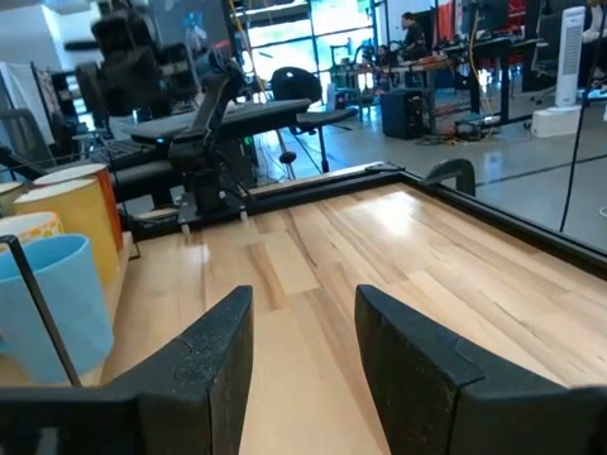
1. Depth reading at the spot at pixel (342, 140)? Answer in m. Digits only.
5.363
2. What's the spatial distance between the blue mug at (34, 317) and the spot at pixel (582, 58)? Answer in m. Digits only.
5.459
3. What's the range from the camera to the blue mug at (34, 317)? Answer in m. Digits only.
0.270
4. What's the distance to the spot at pixel (294, 269) from the camera position? Answer in m. Digits only.
0.530
5. Which is the more faraway one, the spot at pixel (116, 271) or the spot at pixel (582, 58)?
spot at pixel (582, 58)
6. So how far away from us is the spot at pixel (448, 105) in this picture? Answer in m. Digits only.
5.049
